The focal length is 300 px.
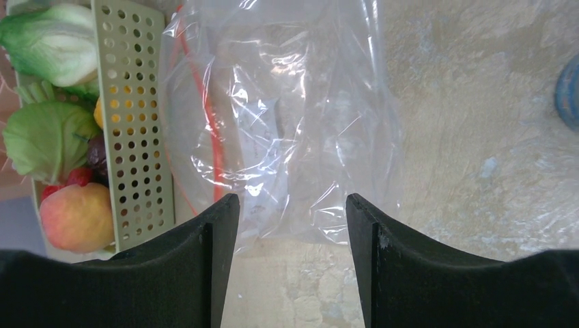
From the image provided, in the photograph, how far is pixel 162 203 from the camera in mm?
371

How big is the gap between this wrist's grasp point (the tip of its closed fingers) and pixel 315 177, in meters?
0.128

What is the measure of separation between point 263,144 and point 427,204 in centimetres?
16.2

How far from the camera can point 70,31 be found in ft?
0.991

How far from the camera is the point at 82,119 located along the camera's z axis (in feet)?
1.127

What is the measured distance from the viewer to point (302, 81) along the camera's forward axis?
26.6 centimetres

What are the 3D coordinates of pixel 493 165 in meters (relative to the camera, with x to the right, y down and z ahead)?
(0.138, -0.002, 0.203)

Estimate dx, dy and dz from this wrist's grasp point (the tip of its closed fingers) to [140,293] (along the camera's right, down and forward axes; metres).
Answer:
(-0.028, 0.008, -0.094)

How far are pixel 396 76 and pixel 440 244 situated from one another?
172 millimetres

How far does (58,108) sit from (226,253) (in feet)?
1.113

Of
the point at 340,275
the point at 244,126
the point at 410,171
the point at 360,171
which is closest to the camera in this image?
the point at 410,171

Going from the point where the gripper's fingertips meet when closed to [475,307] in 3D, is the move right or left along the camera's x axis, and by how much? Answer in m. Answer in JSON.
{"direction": "right", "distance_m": 0.032}

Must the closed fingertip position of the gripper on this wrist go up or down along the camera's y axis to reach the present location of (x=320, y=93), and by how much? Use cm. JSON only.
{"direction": "up", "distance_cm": 8.1}

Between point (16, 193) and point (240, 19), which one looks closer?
point (240, 19)

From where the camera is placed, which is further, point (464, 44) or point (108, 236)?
point (108, 236)

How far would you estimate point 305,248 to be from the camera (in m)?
0.295

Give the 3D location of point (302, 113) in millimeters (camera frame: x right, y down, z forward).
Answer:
(7, -50, 272)

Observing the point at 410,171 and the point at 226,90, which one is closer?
the point at 410,171

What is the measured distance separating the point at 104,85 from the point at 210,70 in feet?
0.341

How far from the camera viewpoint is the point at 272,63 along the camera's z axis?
0.914ft

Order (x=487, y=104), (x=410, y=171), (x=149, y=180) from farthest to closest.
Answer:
(x=149, y=180)
(x=410, y=171)
(x=487, y=104)

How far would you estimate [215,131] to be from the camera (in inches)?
12.95

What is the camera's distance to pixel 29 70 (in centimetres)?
35.3

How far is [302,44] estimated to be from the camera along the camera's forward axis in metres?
0.260

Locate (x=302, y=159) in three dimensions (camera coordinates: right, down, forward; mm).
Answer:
(7, -8, 279)

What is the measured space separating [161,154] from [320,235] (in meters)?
0.218

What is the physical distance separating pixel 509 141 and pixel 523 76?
4.2 cm
